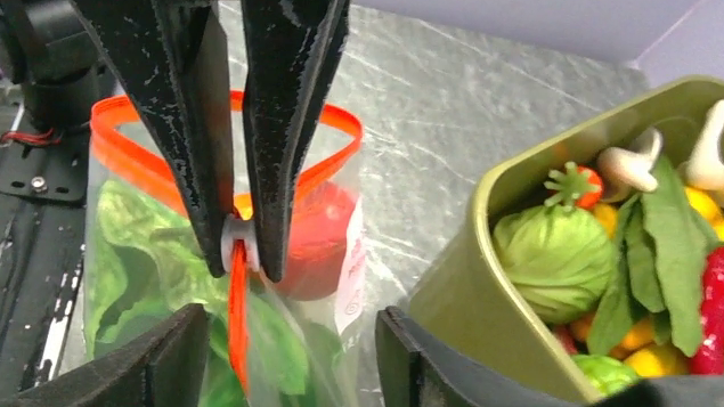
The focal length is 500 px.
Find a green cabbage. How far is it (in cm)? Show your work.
Location: (554, 247)
Edges: (527, 210), (592, 308)
Size in pixels = sqrt((592 - 527)^2 + (308 - 210)^2) = 118 px
Physical size: about 9.0 cm
Distance from the camera = focal length * physical size / size in pixels = 500 * 9.0 / 118 = 38.1 cm
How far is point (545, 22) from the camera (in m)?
0.699
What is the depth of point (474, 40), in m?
0.677
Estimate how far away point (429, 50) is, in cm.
64.3
